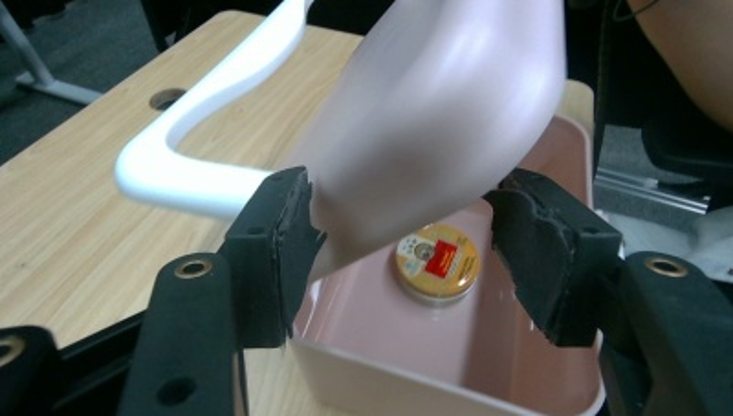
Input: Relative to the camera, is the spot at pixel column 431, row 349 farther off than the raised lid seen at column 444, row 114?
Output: yes
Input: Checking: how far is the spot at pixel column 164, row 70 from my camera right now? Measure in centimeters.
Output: Around 54.7 centimetres.
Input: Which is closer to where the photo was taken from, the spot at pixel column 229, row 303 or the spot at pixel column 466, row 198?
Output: That would be the spot at pixel column 229, row 303.
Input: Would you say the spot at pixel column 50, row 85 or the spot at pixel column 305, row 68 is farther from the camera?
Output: The spot at pixel column 50, row 85 sits farther back.
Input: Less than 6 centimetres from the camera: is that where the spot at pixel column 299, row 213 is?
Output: no
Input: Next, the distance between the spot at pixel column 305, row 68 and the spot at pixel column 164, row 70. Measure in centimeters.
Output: Roughly 19.2 centimetres in a straight line.
